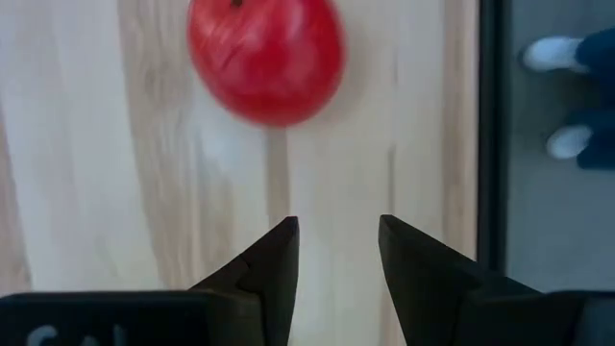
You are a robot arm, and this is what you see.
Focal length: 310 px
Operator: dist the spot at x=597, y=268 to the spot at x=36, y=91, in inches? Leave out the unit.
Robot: 15.9
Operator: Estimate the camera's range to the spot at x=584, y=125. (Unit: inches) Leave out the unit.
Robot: 7.7
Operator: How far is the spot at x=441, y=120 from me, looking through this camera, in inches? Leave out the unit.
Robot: 8.1
